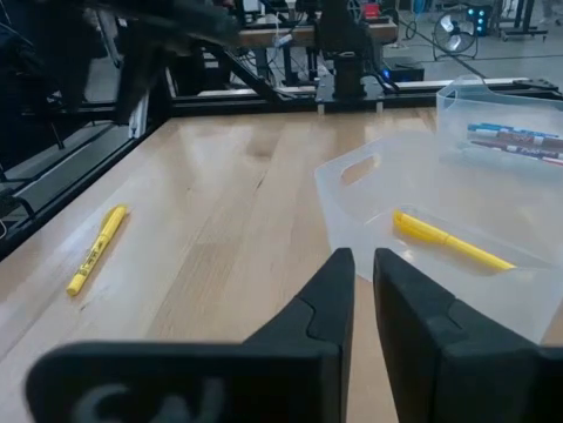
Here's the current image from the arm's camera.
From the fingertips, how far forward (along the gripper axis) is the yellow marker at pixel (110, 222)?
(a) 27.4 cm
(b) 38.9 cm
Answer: a
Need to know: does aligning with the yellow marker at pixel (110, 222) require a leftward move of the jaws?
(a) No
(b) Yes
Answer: b
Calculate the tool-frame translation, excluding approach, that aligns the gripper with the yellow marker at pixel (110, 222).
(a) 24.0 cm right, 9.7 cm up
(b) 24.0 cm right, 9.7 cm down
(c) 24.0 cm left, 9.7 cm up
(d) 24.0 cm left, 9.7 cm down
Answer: d
